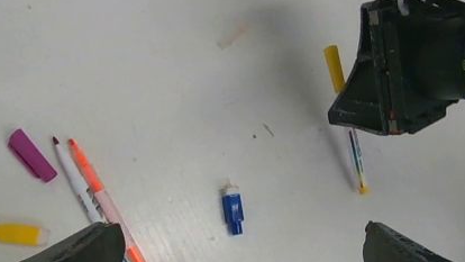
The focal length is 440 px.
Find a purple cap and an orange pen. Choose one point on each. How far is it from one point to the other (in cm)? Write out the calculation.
Purple cap: pixel (20, 145), depth ≈ 31.1 cm
Orange pen: pixel (88, 171), depth ≈ 33.0 cm
Gap across the image ≈ 4.6 cm
Depth gap = 33.0 - 31.1 = 1.9 cm
Straight-line distance = √(gap across the image² + depth gap²) = √(4.6² + 1.9²) = 5.0 cm
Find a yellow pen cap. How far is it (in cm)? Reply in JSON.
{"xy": [8, 233], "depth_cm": 29.5}
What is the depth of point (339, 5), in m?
0.477
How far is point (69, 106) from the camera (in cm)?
33.9
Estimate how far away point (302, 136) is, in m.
0.420
